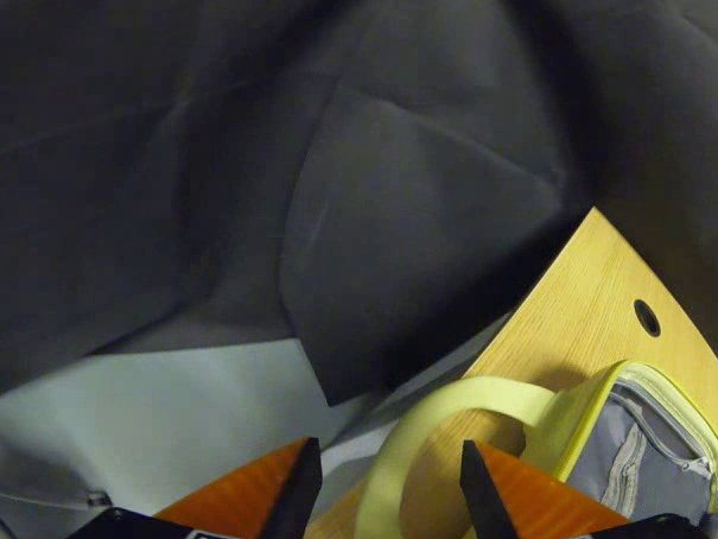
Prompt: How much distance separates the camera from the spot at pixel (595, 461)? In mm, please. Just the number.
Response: 156

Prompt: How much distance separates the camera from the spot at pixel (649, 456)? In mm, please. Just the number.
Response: 167

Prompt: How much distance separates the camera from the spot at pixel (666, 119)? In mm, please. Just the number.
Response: 291

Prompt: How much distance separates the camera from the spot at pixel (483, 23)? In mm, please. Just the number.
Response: 324

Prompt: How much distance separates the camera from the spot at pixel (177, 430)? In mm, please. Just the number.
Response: 654

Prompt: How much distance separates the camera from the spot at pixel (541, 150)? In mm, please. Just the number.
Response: 430

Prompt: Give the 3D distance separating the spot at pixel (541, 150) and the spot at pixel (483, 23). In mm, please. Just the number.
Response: 204

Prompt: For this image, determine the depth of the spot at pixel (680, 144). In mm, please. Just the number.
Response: 295

